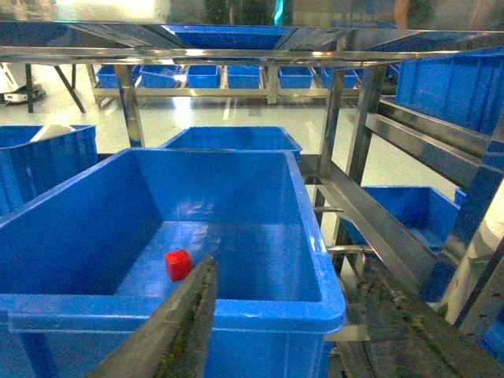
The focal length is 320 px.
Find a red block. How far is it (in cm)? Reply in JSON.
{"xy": [179, 265], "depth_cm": 51.9}
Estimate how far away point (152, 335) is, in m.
0.067
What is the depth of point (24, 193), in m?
0.730
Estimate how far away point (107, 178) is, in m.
0.559
